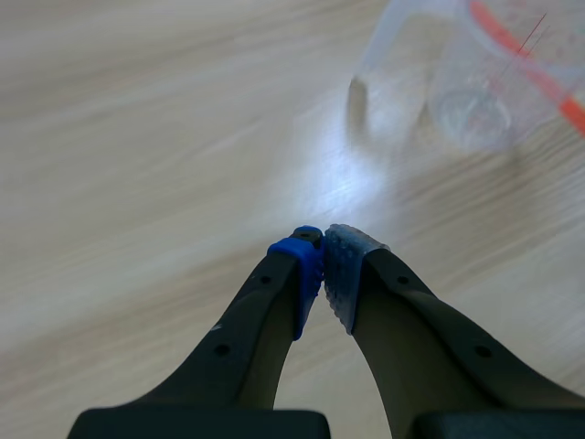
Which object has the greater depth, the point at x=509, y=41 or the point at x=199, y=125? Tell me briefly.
Looks like the point at x=509, y=41.
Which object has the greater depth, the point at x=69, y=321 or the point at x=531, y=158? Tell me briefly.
Looks like the point at x=531, y=158.
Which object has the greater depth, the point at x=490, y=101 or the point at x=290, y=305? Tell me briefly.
Looks like the point at x=490, y=101.
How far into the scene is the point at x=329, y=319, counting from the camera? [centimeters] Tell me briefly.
20.7 centimeters from the camera.
